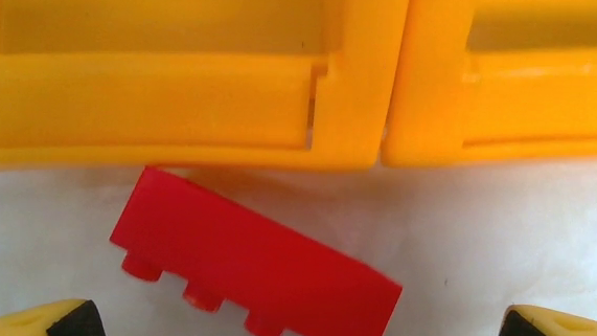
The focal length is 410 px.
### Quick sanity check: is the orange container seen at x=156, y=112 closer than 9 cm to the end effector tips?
Yep

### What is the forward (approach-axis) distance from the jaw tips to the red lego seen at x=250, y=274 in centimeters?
0.8

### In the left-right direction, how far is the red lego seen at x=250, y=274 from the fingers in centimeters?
left by 1.2

